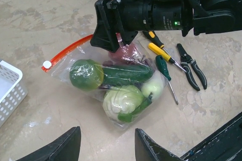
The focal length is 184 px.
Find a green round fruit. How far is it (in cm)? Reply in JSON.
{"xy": [86, 74], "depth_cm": 38.0}
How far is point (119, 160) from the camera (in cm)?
44.5
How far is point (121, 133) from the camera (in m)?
0.471
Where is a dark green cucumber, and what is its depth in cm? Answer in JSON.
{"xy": [125, 73], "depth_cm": 41.1}
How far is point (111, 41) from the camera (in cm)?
35.9
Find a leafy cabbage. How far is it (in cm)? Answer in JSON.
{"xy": [123, 99], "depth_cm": 40.6}
